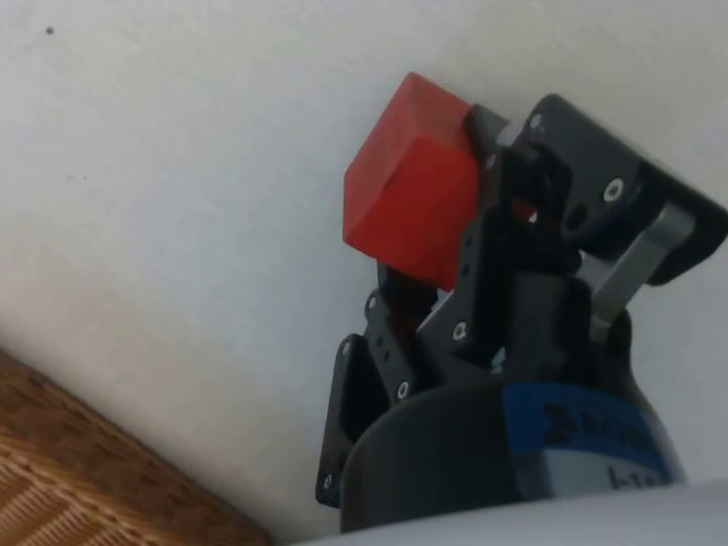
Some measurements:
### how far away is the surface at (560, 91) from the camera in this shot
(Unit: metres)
0.288

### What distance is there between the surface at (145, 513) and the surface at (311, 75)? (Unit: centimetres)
22.3

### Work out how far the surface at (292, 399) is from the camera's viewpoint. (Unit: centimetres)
37.8

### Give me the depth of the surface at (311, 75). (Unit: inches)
11.1

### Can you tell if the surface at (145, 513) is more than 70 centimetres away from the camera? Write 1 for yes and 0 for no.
0

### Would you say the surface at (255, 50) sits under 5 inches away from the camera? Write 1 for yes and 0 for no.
0

